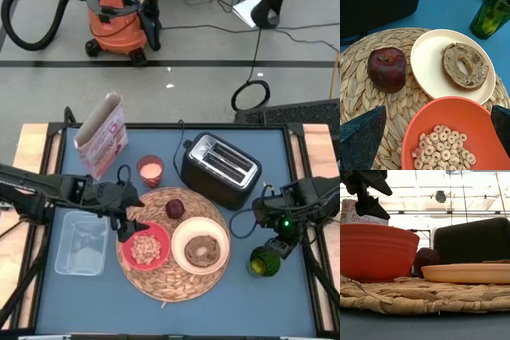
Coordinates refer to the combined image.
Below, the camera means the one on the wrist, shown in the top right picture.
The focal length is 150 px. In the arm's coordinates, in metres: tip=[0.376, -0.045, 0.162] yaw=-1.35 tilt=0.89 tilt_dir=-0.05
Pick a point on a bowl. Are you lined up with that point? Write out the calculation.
Bowl: pixel (465, 106)
Where the gripper would land if it went straight down: (411, 137)
Offset right in the image ≈ 0.076 m
Offset up in the image ≈ 0.046 m
Image right, in the arm's axes = (cos(yaw), sin(yaw)) = (cos(-1.35), sin(-1.35)) = (0.219, -0.976)
Image up, in the arm's axes = (-sin(yaw), cos(yaw)) = (0.976, 0.219)
Move = offset right · image right + offset up · image up = 0.076 · (0.219, -0.976) + 0.046 · (0.976, 0.219) = (0.062, -0.064) m
Goal = tip + move = (0.376, -0.045) + (0.062, -0.064) = (0.438, -0.109) m
Length of the move = √(0.062² + (-0.064)²) = 0.089 m
Lined up (within 0.02 m)? 0.089 ≥ 0.02, so no
